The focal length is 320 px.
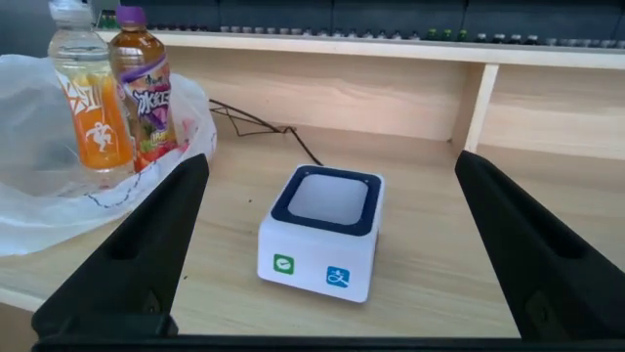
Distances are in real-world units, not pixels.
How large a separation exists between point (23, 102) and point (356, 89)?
1.710 ft

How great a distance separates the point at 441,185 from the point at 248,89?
1.448 ft

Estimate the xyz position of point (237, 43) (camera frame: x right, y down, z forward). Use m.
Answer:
(-0.123, -0.231, 0.547)

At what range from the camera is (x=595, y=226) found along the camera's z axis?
381 millimetres

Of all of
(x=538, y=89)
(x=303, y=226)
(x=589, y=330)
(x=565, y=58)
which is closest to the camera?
(x=589, y=330)

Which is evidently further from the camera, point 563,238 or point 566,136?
point 566,136

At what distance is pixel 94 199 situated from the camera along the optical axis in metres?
0.374

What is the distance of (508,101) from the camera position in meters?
0.550

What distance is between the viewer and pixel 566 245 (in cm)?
7.7

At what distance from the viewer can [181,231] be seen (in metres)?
0.093

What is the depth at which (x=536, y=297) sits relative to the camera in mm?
77

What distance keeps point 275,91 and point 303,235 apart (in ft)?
1.567

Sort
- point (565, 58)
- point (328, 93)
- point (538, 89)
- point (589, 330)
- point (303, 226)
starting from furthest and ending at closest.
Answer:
point (328, 93) > point (538, 89) > point (565, 58) > point (303, 226) > point (589, 330)

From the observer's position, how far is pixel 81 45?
39.4 centimetres

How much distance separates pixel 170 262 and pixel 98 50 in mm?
433

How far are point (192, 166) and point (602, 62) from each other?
54.1 cm

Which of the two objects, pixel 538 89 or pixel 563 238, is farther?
pixel 538 89

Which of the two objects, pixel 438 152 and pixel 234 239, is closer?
pixel 234 239

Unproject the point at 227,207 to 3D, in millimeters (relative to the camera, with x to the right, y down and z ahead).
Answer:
(-104, 35, 403)

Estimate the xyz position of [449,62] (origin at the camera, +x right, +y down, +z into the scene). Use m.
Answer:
(0.242, -0.204, 0.557)

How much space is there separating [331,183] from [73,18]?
0.369 m

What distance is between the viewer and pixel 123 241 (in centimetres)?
7.8

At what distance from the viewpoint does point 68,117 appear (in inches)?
19.08
